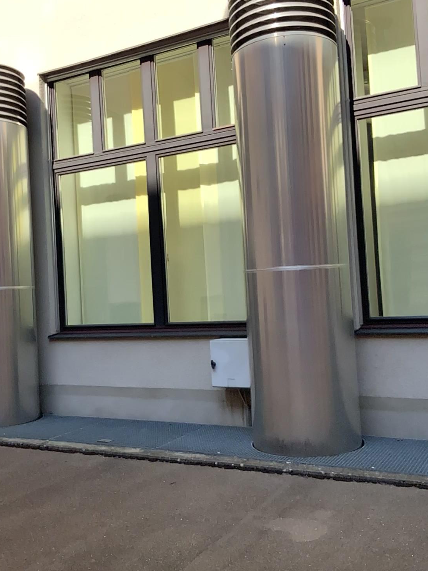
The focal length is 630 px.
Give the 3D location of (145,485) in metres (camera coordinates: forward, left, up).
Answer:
(4.06, 0.44, -1.29)

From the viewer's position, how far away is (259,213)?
4.41 m

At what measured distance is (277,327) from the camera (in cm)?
440

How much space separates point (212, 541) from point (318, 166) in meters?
2.61

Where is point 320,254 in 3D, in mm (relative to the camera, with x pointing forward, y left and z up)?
(4510, -769, 224)

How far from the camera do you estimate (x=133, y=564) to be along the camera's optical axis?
297cm

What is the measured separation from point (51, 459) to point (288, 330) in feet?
6.69

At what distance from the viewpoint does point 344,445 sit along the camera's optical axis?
15.2ft

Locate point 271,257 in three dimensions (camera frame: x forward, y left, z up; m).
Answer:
(4.40, -0.40, 0.20)

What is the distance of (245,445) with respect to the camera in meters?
4.69

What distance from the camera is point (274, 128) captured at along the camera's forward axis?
173 inches

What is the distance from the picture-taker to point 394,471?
155 inches

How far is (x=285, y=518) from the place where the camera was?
134 inches

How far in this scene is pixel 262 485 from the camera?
12.9 ft

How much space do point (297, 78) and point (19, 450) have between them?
356cm
